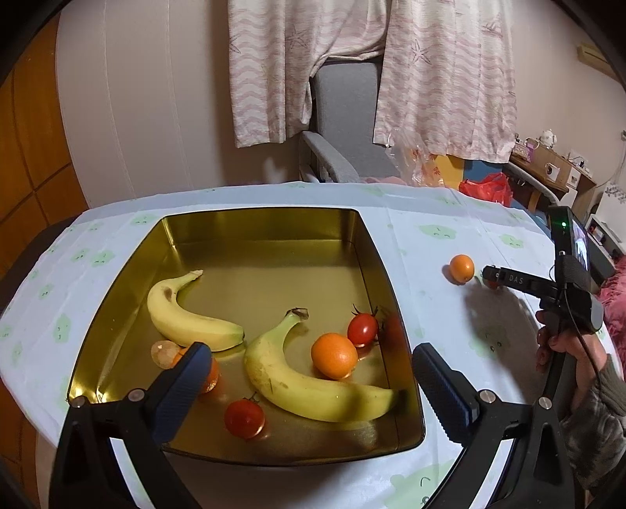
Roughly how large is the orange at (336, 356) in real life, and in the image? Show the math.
True size ≈ 3.7 cm
Edges: (315, 341), (353, 369)
Size in the image = √((353 - 315)² + (369 - 341)²) = 47 px
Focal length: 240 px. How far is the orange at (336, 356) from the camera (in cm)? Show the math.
Distance from the camera = focal length × true size / size in the image = 240 × 3.7 / 47 = 18.9 cm
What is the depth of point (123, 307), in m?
0.207
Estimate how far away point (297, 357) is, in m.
0.206
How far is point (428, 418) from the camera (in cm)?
15.8
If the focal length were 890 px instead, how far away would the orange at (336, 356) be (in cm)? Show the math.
Distance from the camera = focal length × true size / size in the image = 890 × 3.7 / 47 = 70.1 cm
